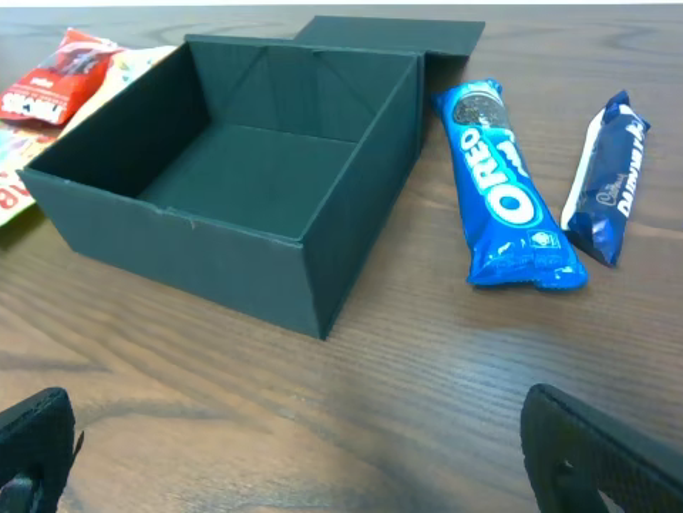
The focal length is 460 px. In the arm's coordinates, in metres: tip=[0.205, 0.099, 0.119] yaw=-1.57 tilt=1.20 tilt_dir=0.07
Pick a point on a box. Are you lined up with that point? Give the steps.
Box: pixel (219, 185)
Where the gripper would land if it went straight down: below the image
Gap right in the image ≈ -0.079 m
Gap up in the image ≈ 0.251 m
Image right, in the arm's axes = (cos(yaw), sin(yaw)) = (cos(-1.57), sin(-1.57)) = (0.001, -1.000)
Image up, in the arm's axes = (-sin(yaw), cos(yaw)) = (1.000, 0.001)
Move = gap right * image right + gap up * image up = -0.079 * (0.001, -1.000) + 0.251 * (1.000, 0.001) = (0.251, 0.079) m
Target = tip + move = (0.205, 0.099) + (0.251, 0.079) = (0.456, 0.178) m
Length of the move = sqrt(0.251^2 + 0.079^2) = 0.263 m
Lined up (within 0.02 m)? 0.263 >= 0.02, so no
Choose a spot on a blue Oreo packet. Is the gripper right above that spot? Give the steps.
Blue Oreo packet: pixel (524, 254)
Where the gripper would land if it went straight down: below the image
Gap right in the image ≈ 0.105 m
Gap up in the image ≈ 0.126 m
Image right, in the arm's axes = (cos(yaw), sin(yaw)) = (cos(-1.57), sin(-1.57)) = (0.001, -1.000)
Image up, in the arm's axes = (-sin(yaw), cos(yaw)) = (1.000, 0.001)
Move = gap right * image right + gap up * image up = 0.105 * (0.001, -1.000) + 0.126 * (1.000, 0.001) = (0.126, -0.105) m
Target = tip + move = (0.205, 0.099) + (0.126, -0.105) = (0.331, -0.006) m
Length of the move = sqrt(0.126^2 + (-0.105)^2) = 0.164 m
Lined up (within 0.02 m)? 0.164 >= 0.02, so no
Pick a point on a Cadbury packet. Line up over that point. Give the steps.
Cadbury packet: pixel (602, 193)
Where the gripper would land if it went straight down: below the image
Gap right in the image ≈ 0.164 m
Gap up in the image ≈ 0.169 m
Image right, in the arm's axes = (cos(yaw), sin(yaw)) = (cos(-1.57), sin(-1.57)) = (0.001, -1.000)
Image up, in the arm's axes = (-sin(yaw), cos(yaw)) = (1.000, 0.001)
Move = gap right * image right + gap up * image up = 0.164 * (0.001, -1.000) + 0.169 * (1.000, 0.001) = (0.169, -0.164) m
Target = tip + move = (0.205, 0.099) + (0.169, -0.164) = (0.374, -0.065) m
Length of the move = sqrt(0.169^2 + (-0.164)^2) = 0.235 m
Lined up already (within 0.02 m)? 0.235 >= 0.02, so no
